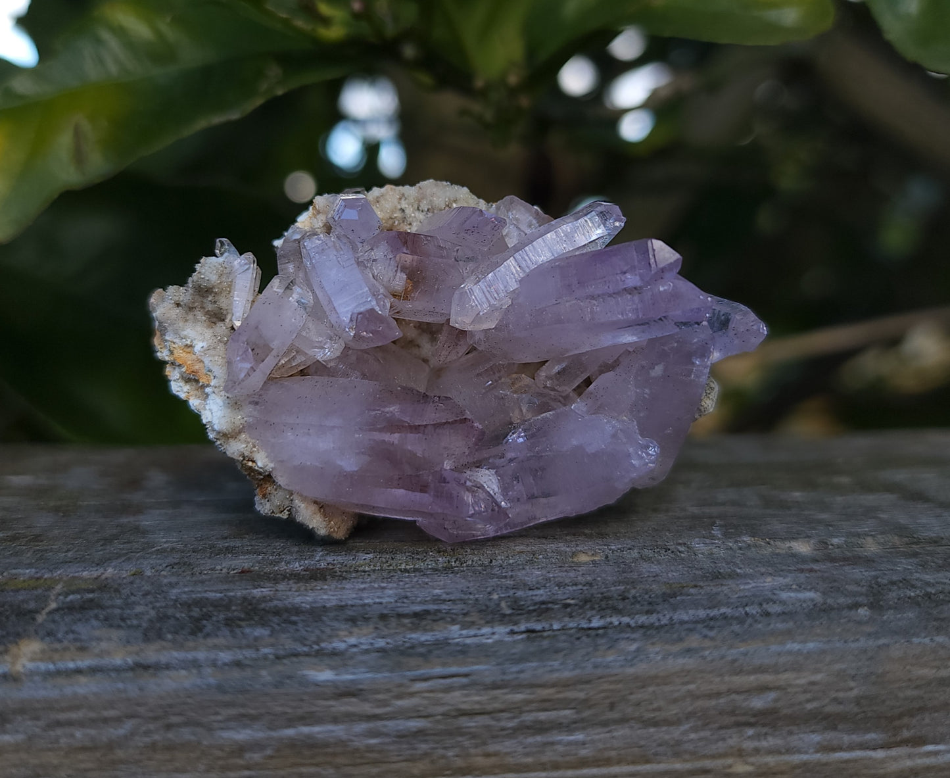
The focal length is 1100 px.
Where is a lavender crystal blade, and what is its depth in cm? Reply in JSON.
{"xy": [529, 258], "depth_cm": 10.9}
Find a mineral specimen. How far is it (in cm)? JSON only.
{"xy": [451, 363], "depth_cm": 11.8}
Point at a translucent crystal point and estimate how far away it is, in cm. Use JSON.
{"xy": [595, 303], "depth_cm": 10.9}
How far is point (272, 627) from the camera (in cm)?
9.6
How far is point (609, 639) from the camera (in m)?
0.095
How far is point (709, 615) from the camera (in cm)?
9.8
